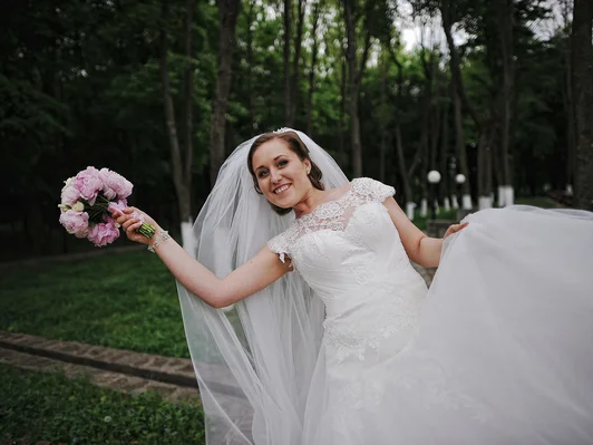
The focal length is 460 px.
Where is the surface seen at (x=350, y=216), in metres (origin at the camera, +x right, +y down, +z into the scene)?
(0.29, -0.03, 2.50)

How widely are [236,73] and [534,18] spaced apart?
10740 millimetres

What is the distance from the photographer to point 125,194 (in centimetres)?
250

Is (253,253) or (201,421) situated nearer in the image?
(253,253)

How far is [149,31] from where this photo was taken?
39.7 feet

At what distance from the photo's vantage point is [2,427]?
12.9ft

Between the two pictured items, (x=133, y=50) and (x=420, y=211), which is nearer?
(x=133, y=50)

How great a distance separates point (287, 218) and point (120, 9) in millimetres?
11146

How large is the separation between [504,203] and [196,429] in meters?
15.2

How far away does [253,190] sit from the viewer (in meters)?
2.87

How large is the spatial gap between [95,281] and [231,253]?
983 centimetres

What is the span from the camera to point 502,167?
16323mm

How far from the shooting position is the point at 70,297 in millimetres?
9553

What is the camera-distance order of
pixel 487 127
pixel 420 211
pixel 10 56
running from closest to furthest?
1. pixel 10 56
2. pixel 487 127
3. pixel 420 211

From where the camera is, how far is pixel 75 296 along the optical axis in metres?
9.66

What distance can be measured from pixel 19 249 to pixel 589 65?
18478mm

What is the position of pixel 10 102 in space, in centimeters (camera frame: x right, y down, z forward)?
(-628, -265, 1014)

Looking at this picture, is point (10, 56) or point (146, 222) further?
point (10, 56)

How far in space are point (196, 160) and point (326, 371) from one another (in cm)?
1768

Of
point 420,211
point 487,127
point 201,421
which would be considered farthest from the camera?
point 420,211

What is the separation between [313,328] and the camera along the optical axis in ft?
9.21

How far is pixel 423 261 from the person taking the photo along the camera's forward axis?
2651mm

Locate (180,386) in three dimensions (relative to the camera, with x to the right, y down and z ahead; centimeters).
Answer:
(-130, 183, 516)
